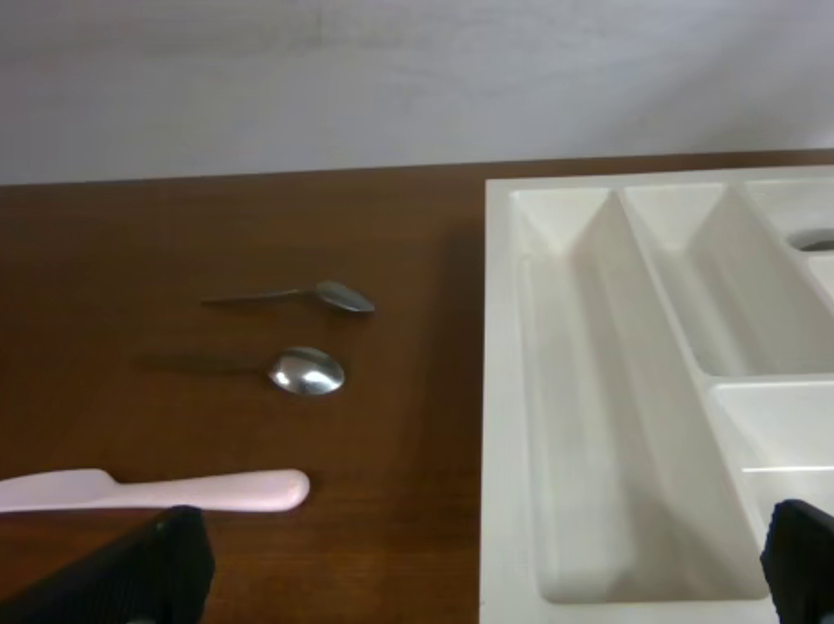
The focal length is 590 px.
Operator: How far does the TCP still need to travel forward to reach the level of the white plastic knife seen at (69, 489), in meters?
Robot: The white plastic knife seen at (69, 489): 0.14 meters.
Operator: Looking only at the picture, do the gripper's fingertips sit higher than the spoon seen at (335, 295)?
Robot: No.
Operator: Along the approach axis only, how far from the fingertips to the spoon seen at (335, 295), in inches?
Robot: 11 inches or so.
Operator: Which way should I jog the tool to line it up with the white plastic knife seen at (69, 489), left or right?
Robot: From what I can see, left.
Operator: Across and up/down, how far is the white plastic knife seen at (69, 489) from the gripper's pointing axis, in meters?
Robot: The gripper should go 0.20 meters to the left and 0.12 meters down.
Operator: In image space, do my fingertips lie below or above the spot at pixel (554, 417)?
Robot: In the shot, the fingertips are below the spot at pixel (554, 417).
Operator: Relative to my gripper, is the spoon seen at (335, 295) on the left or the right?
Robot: Looks like left.
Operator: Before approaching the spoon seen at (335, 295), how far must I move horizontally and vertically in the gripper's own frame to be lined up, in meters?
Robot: To center the spoon seen at (335, 295) on the tool axis, the gripper moves 0.10 meters to the left and 0.08 meters down.
